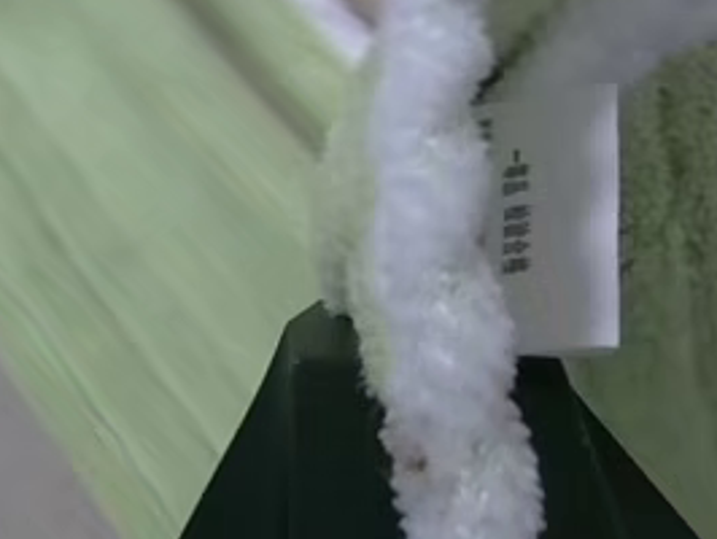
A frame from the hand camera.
* **the spot at (694, 173) camera depth:** 0.101 m
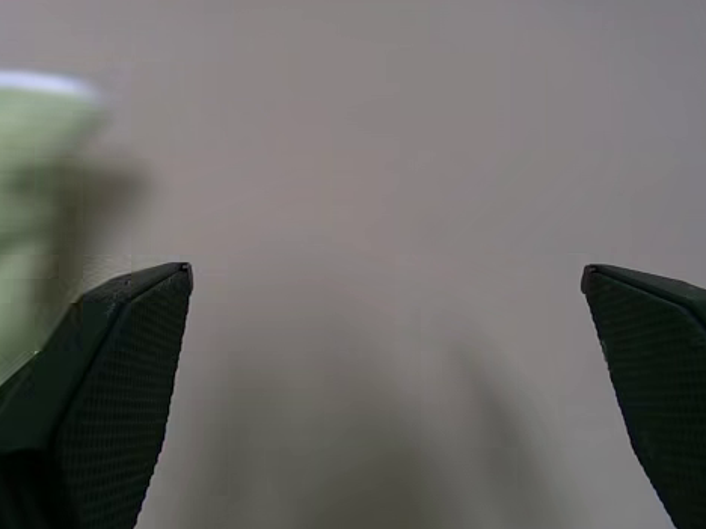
* **the spot at (414, 382) camera depth:** 0.200 m
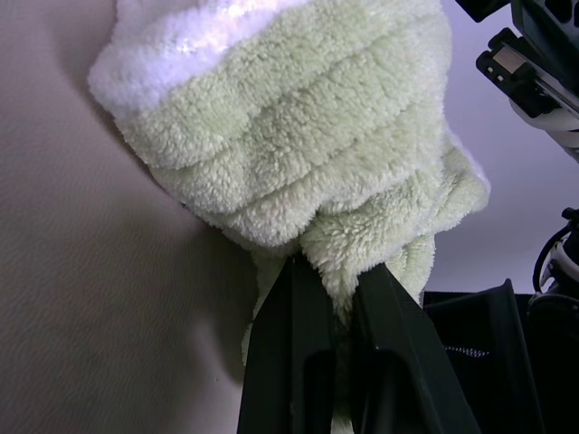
* **the spot at (467, 178) camera depth:** 0.105 m
